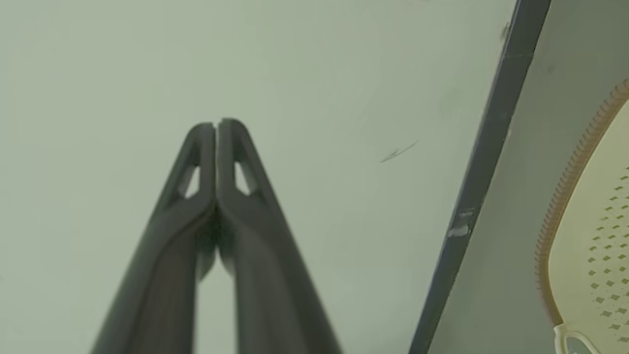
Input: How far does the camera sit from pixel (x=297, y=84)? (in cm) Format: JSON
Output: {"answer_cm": 65.2}
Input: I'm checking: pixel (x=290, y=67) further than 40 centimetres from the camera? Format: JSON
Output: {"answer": true}
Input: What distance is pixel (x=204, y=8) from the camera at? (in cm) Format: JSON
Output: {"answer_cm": 52.6}
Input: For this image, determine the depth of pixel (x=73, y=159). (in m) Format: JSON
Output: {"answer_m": 0.564}
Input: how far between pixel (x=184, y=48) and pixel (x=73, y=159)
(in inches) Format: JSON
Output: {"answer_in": 8.1}
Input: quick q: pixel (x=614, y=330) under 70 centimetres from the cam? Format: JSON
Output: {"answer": true}
